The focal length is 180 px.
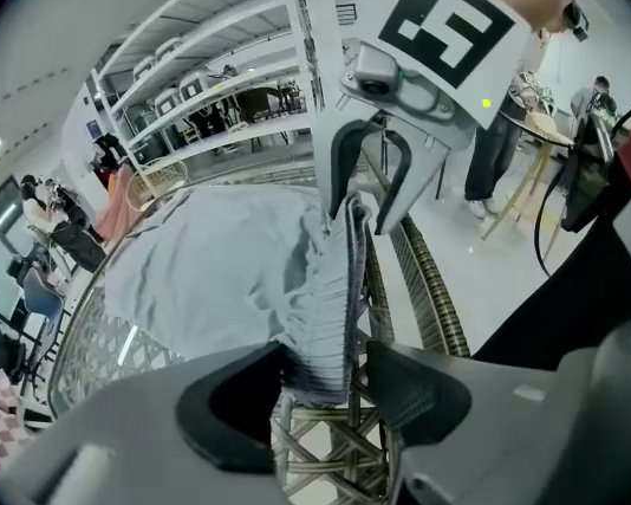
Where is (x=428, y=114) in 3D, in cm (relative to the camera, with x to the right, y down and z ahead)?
(7.7, -9.6, 9.0)

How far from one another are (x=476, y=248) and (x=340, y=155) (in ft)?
4.394

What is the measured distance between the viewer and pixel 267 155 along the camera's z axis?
1.877 meters

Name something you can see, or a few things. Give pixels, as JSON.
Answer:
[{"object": "striped elastic waistband", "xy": [327, 312]}]

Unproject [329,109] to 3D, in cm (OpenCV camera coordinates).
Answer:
(1.0, -11.4, 11.9)

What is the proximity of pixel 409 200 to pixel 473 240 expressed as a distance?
1.340 metres

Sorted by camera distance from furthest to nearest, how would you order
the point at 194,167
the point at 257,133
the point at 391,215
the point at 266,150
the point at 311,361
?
the point at 194,167 > the point at 266,150 > the point at 257,133 > the point at 391,215 > the point at 311,361

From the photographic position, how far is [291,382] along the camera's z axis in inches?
3.42

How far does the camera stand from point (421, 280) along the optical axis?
0.132 m

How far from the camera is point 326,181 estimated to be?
152 mm

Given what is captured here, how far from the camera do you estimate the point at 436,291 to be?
0.117 metres

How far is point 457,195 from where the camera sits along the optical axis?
4.149ft

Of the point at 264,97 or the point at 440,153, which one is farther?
the point at 264,97

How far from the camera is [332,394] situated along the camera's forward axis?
8.2cm

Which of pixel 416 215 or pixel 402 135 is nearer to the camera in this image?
pixel 402 135

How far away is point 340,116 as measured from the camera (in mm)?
118

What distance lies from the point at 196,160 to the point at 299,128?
7.255ft

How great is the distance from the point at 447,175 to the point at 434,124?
197.2 centimetres
